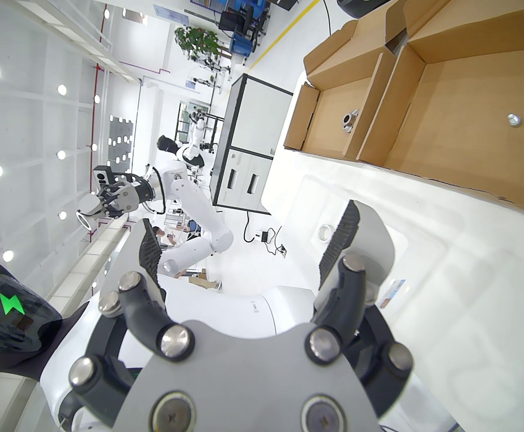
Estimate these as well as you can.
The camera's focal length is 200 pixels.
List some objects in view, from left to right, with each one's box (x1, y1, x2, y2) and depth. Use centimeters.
silver metal bolt: [68, 357, 95, 387]; 5.6 cm
silver metal bolt: [98, 291, 120, 315]; 7.0 cm
silver metal bolt: [118, 271, 141, 291]; 7.4 cm
silver metal bolt: [160, 324, 190, 358]; 5.6 cm
green potted plant: [174, 27, 219, 61]; 389.2 cm
gray metal cabinet: [210, 74, 292, 213]; 103.3 cm
brown cardboard box: [284, 0, 406, 160]; 46.4 cm
silver metal bolt: [301, 396, 345, 432]; 4.2 cm
silver metal bolt: [309, 327, 341, 362]; 5.4 cm
silver metal bolt: [342, 254, 365, 272]; 7.3 cm
silver metal fitting: [342, 109, 359, 133]; 46.9 cm

